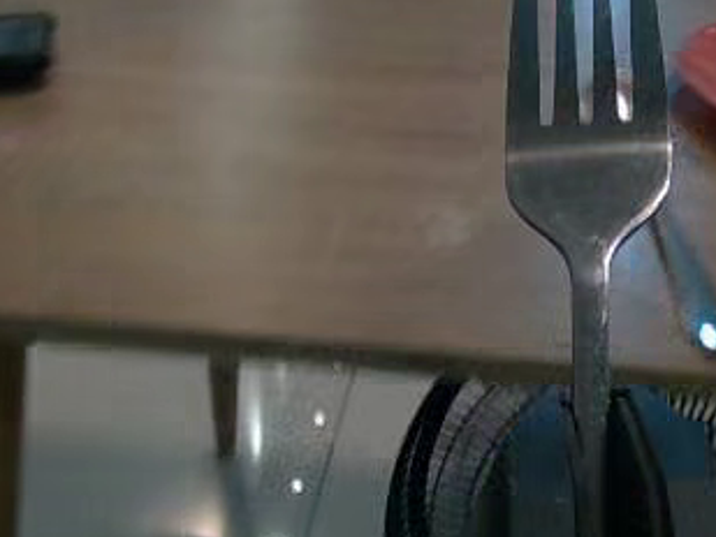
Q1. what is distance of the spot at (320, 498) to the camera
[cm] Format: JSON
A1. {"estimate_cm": 115.9}

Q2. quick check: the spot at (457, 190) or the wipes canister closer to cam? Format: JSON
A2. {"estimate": null}

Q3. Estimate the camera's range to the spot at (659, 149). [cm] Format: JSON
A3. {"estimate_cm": 12.5}

